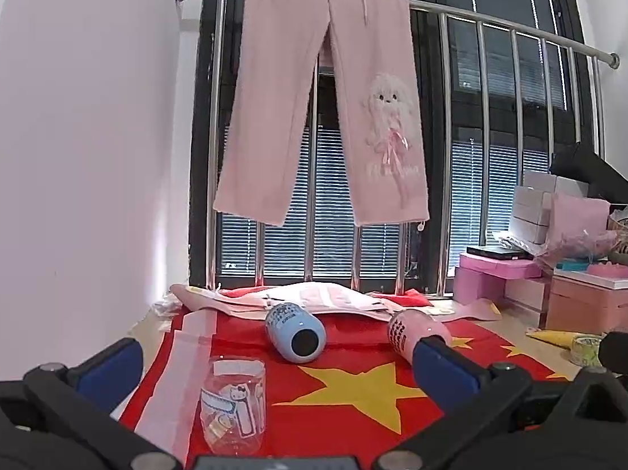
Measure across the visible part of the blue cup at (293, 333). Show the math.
True span ≈ 8.0 cm
Opposite edges: (276, 351), (312, 315)
Apparent span = √((312 − 276)² + (351 − 315)²) = 51 px
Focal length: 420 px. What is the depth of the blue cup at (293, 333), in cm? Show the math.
Distance from the camera = focal length × true span / apparent span = 420 × 8.0 / 51 = 65.9 cm
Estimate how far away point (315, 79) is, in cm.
103.7
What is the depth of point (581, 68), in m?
1.190
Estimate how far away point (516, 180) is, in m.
1.149
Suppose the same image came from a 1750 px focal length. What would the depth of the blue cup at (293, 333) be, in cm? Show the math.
Distance from the camera = focal length × true span / apparent span = 1750 × 8.0 / 51 = 274.5 cm
